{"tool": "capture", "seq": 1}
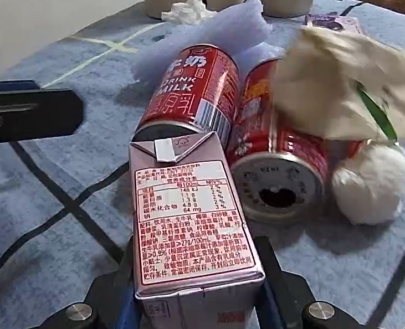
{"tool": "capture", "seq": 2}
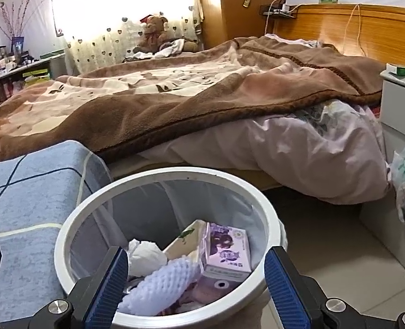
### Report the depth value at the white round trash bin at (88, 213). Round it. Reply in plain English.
The white round trash bin at (88, 213) lies at roughly 32 cm from the camera.

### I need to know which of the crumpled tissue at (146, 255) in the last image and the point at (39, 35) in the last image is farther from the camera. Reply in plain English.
Checking the crumpled tissue at (146, 255) in the last image against the point at (39, 35) in the last image, the farther from the camera turns out to be the point at (39, 35) in the last image.

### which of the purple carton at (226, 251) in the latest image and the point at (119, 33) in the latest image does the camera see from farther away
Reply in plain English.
Between the purple carton at (226, 251) in the latest image and the point at (119, 33) in the latest image, the object deeper in the scene is the point at (119, 33) in the latest image.

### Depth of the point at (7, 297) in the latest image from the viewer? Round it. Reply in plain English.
The scene depth at the point at (7, 297) in the latest image is 20 cm.

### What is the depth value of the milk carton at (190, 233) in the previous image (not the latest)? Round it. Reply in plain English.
By my estimate, the milk carton at (190, 233) in the previous image (not the latest) is 10 cm from the camera.

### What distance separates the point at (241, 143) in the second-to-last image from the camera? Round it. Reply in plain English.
The point at (241, 143) in the second-to-last image sits 15 cm from the camera.

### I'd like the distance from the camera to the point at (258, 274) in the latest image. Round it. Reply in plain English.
The point at (258, 274) in the latest image sits 21 cm from the camera.

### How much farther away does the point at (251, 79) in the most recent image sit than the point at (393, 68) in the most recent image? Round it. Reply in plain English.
Seen from the camera, the point at (251, 79) in the most recent image lies further off than the point at (393, 68) in the most recent image by about 31 cm.

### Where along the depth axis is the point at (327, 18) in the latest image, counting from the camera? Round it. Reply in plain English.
The scene depth at the point at (327, 18) in the latest image is 135 cm.

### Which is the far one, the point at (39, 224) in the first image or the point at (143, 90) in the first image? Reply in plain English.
Out of the point at (39, 224) in the first image and the point at (143, 90) in the first image, the one further from the camera is the point at (143, 90) in the first image.

